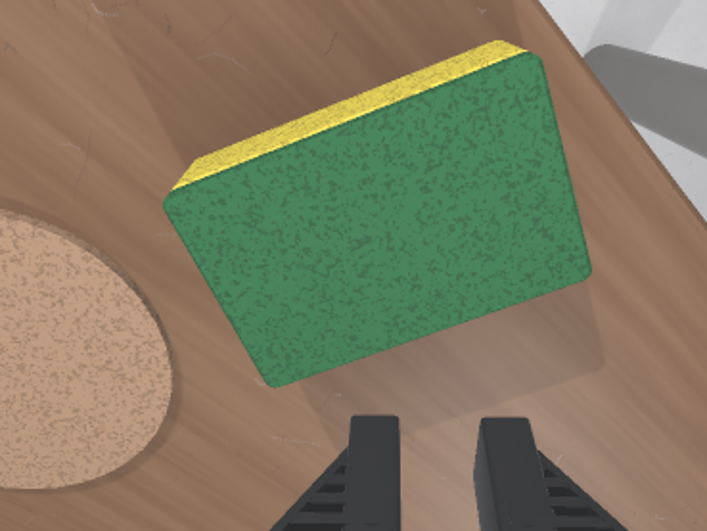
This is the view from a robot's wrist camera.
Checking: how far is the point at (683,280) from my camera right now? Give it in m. 0.185 m
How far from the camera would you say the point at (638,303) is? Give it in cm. 18.9 cm
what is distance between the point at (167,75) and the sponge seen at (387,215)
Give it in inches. 2.7 in
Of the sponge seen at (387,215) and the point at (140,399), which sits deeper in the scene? the point at (140,399)
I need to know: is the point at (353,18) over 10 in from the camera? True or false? false
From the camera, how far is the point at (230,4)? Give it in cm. 14.8 cm
